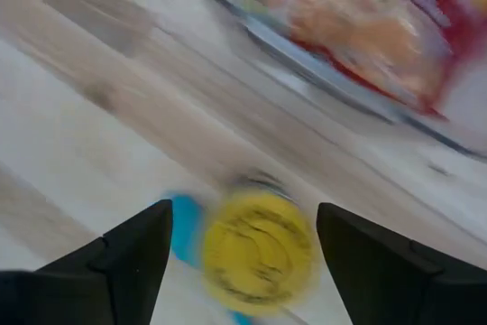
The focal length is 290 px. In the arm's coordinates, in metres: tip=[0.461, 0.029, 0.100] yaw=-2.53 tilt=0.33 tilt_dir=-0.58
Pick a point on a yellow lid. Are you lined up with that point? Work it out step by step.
Yellow lid: pixel (257, 253)
Going straight down, the gripper lands at: (248, 212)
Offset right in the image ≈ 0.004 m
Offset up in the image ≈ -0.016 m
Image right, in the arm's axes = (cos(yaw), sin(yaw)) = (cos(-2.53), sin(-2.53)) = (-0.819, -0.574)
Image up, in the arm's axes = (-sin(yaw), cos(yaw)) = (0.574, -0.819)
Move = offset right × image right + offset up × image up = 0.004 × (-0.819, -0.574) + (-0.016) × (0.574, -0.819) = (-0.012, 0.011) m
Target = tip + move = (0.461, 0.029) + (-0.012, 0.011) = (0.449, 0.040) m
Distance to move = √((-0.012)² + 0.011²) = 0.016 m
Lined up (within 0.02 m)? 0.016 < 0.02, so yes
